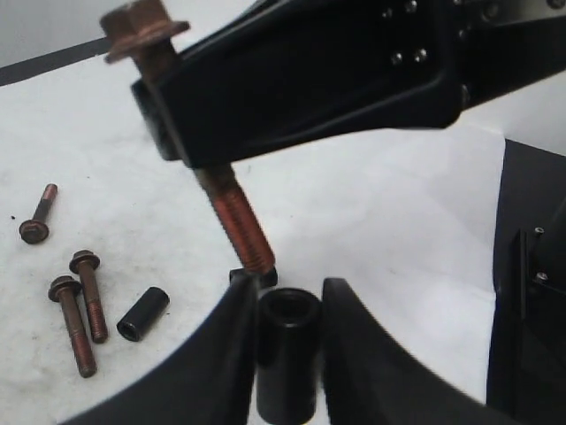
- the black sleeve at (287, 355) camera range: 105 millimetres
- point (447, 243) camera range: 406 millimetres
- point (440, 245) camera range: 402 millimetres
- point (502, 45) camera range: 106 millimetres
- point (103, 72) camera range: 618 millimetres
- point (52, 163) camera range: 423 millimetres
